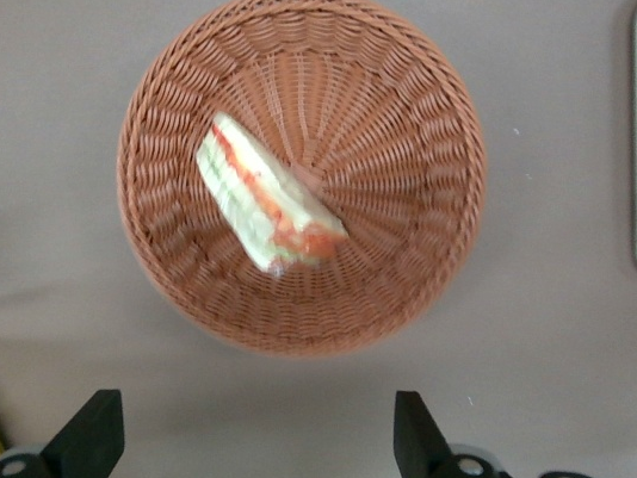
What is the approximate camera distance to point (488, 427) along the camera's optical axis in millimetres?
498

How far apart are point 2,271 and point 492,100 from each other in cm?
48.2

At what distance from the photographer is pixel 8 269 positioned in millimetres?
433

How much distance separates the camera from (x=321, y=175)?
40.7 cm

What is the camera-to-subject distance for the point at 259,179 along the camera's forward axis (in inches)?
13.05

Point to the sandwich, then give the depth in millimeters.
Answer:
(264, 196), 323 millimeters

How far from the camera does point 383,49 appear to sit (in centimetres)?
36.2

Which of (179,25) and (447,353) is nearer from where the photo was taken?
(179,25)

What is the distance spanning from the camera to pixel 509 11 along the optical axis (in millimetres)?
394

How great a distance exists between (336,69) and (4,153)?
306 mm

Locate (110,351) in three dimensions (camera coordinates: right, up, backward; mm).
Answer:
(-212, -114, -458)

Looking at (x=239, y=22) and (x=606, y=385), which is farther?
(x=606, y=385)

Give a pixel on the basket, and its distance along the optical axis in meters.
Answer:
(413, 136), 0.405 meters

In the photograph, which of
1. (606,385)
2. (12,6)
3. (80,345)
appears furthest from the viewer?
(606,385)

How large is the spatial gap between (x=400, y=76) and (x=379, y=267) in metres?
0.168

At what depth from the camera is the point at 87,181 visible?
1.360 feet

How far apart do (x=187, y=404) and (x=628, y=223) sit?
46.9cm

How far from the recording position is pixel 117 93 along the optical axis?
0.397m

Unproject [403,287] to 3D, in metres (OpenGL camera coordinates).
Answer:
(0.075, -0.043, -0.410)
